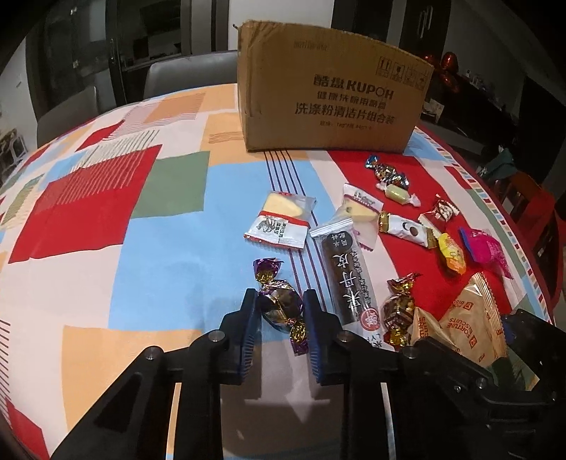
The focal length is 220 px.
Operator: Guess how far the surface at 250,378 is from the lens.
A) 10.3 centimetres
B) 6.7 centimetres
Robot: A) 10.3 centimetres
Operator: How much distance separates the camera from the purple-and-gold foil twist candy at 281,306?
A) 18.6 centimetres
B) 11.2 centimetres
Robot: B) 11.2 centimetres
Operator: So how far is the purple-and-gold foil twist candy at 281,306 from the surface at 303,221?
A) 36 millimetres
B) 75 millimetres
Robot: B) 75 millimetres
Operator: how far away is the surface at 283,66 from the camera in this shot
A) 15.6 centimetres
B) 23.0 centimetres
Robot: A) 15.6 centimetres
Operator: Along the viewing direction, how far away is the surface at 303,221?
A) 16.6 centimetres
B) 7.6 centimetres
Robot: A) 16.6 centimetres
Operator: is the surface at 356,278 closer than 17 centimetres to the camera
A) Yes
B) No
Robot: A) Yes
